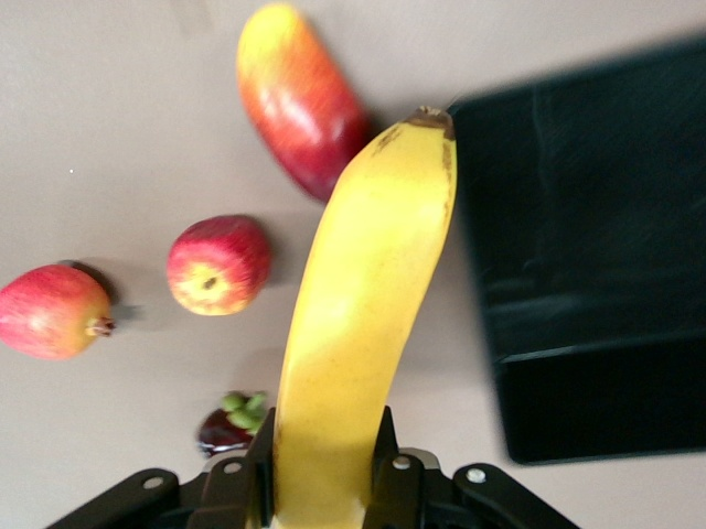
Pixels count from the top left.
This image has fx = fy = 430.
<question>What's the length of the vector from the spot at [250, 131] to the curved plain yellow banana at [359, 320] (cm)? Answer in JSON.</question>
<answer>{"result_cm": 23.3}</answer>
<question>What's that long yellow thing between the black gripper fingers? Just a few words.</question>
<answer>A banana</answer>
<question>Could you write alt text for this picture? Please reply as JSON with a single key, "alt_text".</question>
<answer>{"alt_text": "A black gripper holds a banana above a pale surface with several red fruits on the left and a black container on the right."}</answer>
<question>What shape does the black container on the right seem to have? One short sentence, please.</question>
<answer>It looks rectangular with a rounded corner.</answer>
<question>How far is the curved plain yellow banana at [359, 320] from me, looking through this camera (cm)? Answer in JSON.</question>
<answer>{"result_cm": 11.6}</answer>
